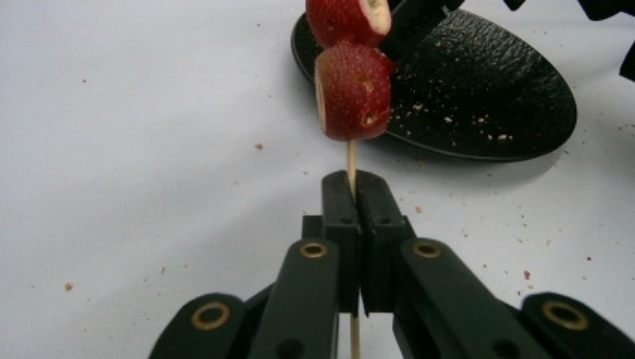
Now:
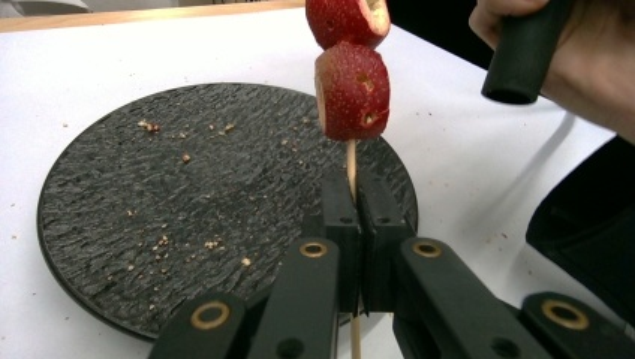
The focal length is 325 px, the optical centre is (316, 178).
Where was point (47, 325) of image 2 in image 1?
[323, 148]
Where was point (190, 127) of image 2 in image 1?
hidden
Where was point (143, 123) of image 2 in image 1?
hidden
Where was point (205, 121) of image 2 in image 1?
hidden
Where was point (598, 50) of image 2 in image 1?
out of view
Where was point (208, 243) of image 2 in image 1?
[415, 106]
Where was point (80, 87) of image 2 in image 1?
out of view
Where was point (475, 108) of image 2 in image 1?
[585, 29]
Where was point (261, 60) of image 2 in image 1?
out of view
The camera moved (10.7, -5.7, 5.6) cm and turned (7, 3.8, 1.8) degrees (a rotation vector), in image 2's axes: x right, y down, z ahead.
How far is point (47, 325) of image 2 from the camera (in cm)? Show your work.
Match in image 1: (323, 148)
Lens distortion: small
Corrected for the turn = (323, 148) rotated by (-7, -3.8, -1.8) degrees = (301, 188)
Parallax in x = 301 - 47 = 254 px
Pixels from centre = 301 - 316 = -15 px
Depth = (focal length * move right - pixels from centre * move ahead) / parallax = (325 * 10.7 - (-15) * 5.6) / 254 = (3477.5 - (-84)) / 254 = 3561.5 / 254 = 14.0 cm
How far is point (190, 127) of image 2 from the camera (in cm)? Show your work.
Match in image 1: hidden, so can't triangulate
Depth ~ 23.1 cm
